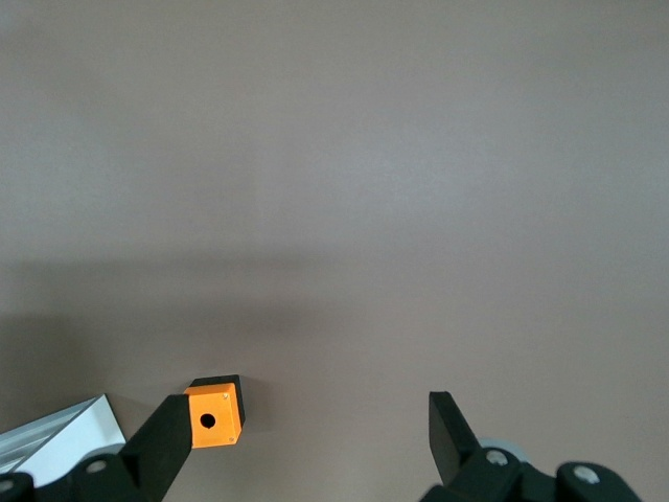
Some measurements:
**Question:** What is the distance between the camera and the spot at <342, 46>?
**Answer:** 56.8 cm

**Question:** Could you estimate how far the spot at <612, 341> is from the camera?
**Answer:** 61.4 cm

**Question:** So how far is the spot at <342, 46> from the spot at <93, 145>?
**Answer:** 38.7 cm

